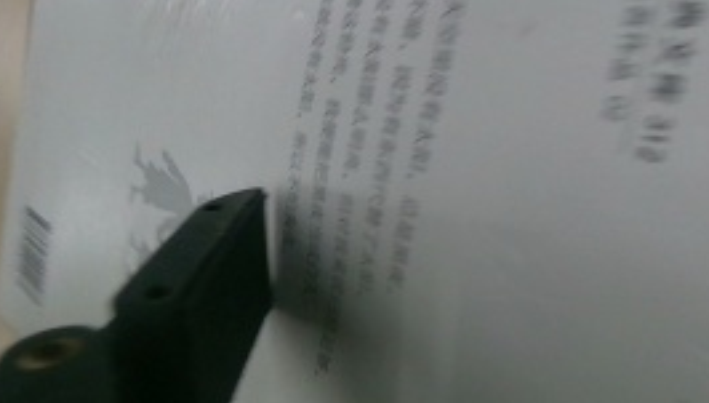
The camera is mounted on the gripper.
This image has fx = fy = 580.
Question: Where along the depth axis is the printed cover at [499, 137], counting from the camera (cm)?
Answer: Approx. 7.3 cm.

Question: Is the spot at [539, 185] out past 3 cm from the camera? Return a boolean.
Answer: True

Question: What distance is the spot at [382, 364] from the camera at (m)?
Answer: Approx. 0.085 m.

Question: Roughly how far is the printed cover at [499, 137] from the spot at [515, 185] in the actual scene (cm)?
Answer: Approx. 0.7 cm.

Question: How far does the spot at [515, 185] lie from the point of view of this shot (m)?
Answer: Approx. 0.071 m.

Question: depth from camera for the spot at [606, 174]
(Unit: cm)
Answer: Approx. 6.4 cm.

